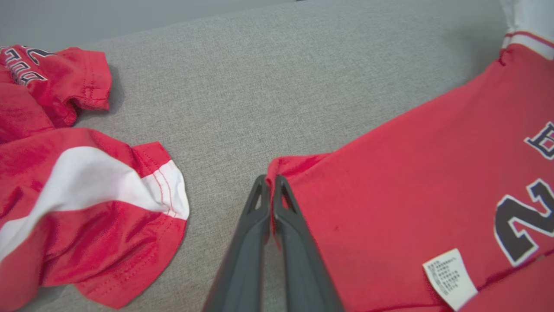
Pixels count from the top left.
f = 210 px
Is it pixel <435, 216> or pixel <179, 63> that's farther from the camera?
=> Pixel <179, 63>.
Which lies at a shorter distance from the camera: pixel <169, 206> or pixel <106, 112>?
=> Pixel <169, 206>.
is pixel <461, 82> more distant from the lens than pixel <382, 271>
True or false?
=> True.
